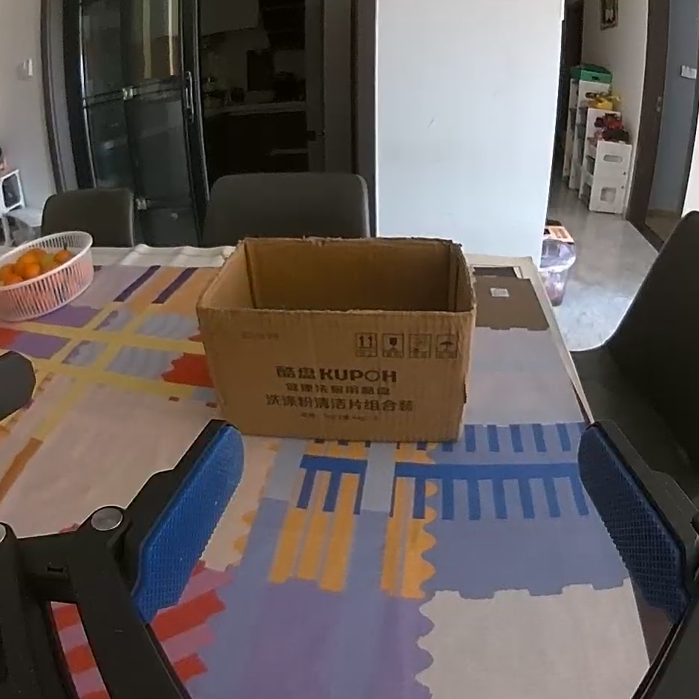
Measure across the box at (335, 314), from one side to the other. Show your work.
True size ~ 20.4 cm
Edge pixels: (335, 439), (336, 239)
Size in the image = sqrt((336 - 335)**2 + (439 - 239)**2) = 200 px
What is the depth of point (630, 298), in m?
2.225
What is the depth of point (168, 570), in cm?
6.7
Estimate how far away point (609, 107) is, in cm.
344.9
